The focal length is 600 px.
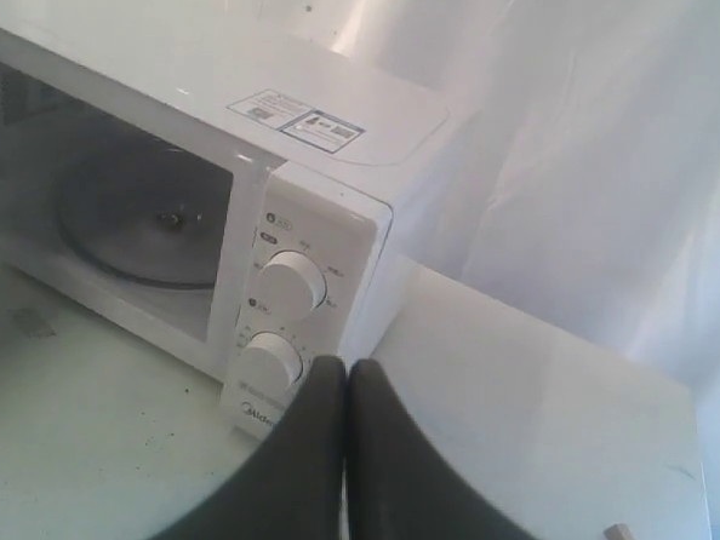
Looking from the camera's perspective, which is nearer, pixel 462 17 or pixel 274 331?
pixel 274 331

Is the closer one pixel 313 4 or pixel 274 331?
pixel 274 331

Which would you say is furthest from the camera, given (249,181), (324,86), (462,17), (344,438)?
(462,17)

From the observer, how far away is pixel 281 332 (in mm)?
440

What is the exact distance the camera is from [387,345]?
699 millimetres

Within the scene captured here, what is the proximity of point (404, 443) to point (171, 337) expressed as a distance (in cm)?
50.5

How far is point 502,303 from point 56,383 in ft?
1.87

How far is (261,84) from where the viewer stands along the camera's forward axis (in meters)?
0.50

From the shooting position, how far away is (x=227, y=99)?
1.472 ft

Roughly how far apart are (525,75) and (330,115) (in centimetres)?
37.8

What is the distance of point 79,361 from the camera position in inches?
21.55

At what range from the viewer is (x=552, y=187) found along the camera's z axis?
2.678ft

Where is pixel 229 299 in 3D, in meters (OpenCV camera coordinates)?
(-0.099, 0.023, 0.455)

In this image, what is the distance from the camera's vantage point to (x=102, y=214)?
2.140 ft

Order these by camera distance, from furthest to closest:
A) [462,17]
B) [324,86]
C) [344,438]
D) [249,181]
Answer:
1. [462,17]
2. [324,86]
3. [249,181]
4. [344,438]

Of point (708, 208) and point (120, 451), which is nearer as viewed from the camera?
point (120, 451)

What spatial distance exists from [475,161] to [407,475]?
31.47 inches

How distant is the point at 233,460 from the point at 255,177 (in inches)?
9.95

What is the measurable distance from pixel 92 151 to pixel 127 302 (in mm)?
254

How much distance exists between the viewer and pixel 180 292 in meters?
0.59

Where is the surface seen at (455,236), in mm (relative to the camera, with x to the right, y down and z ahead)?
(145, -51, 911)

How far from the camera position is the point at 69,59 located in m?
0.43

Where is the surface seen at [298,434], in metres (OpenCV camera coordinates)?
(-0.008, 0.023, 0.084)
